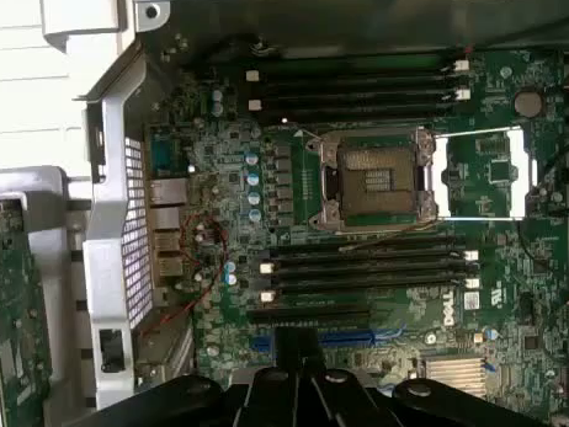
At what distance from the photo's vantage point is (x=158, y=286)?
33.0 centimetres

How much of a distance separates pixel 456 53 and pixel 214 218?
0.687 feet

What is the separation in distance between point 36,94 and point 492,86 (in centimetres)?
34.4

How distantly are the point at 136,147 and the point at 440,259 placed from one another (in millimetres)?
228

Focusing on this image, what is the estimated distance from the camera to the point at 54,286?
1.205 ft

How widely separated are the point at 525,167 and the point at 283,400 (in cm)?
26.9

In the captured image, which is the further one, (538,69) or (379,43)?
(538,69)

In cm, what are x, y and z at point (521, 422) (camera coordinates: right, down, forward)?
(4.6, 4.1, 9.6)

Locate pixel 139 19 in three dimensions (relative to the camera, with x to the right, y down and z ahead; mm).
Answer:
(-62, -83, 203)

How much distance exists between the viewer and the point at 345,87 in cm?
35.6

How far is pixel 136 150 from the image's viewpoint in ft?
0.972

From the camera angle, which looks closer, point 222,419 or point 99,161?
point 222,419

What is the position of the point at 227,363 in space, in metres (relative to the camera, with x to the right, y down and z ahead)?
(-0.043, 0.113, 0.363)

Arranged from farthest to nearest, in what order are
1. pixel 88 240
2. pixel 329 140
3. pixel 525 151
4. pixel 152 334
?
1. pixel 329 140
2. pixel 525 151
3. pixel 152 334
4. pixel 88 240

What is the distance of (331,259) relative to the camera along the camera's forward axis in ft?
1.177

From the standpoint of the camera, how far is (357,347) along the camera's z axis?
0.366 meters

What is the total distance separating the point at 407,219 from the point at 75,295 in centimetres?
26.1

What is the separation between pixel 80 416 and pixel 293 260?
0.211 meters

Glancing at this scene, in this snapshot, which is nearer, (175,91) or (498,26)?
(498,26)

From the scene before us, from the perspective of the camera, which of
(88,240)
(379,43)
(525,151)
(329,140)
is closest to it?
(88,240)

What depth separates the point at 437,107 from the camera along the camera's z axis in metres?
0.357

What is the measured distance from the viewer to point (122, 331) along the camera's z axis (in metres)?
0.207

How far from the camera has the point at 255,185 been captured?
1.162ft
